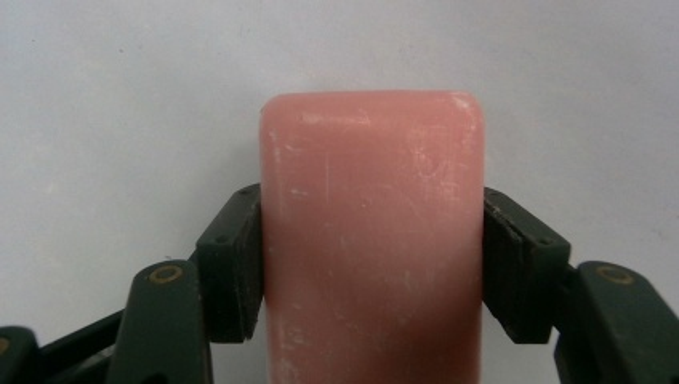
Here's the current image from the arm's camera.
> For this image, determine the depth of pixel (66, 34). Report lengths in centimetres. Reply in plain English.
Measured from the camera, pixel (66, 34) is 10.3 cm away.
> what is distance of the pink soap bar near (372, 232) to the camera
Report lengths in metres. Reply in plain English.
The pink soap bar near (372, 232) has a depth from the camera of 0.069 m.
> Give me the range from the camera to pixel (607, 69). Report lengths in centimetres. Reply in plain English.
Measured from the camera, pixel (607, 69) is 10.1 cm away.
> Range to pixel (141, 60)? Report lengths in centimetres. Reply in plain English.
Pixel (141, 60) appears at a camera distance of 10.3 cm.
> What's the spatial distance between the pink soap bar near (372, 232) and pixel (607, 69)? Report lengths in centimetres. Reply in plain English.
From the pink soap bar near (372, 232) to pixel (607, 69) it is 9.0 cm.
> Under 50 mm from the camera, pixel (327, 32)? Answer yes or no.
No
